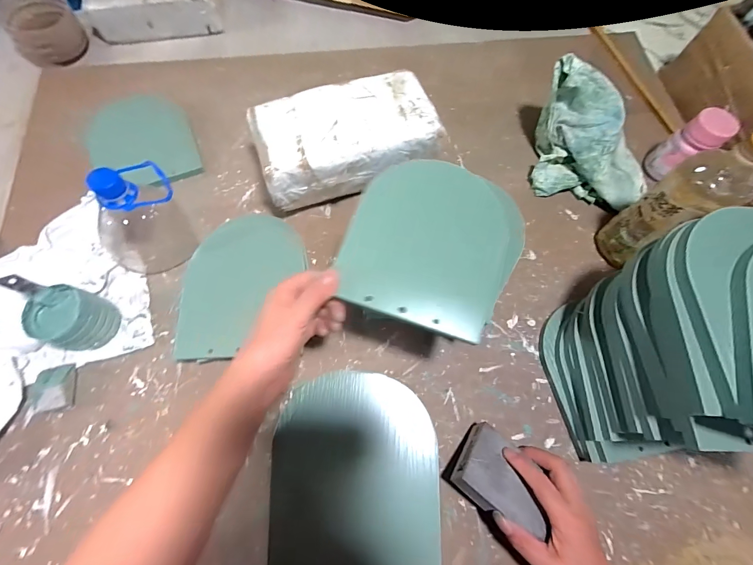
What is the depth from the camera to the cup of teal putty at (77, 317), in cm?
39.3
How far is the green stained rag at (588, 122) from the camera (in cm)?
48.5
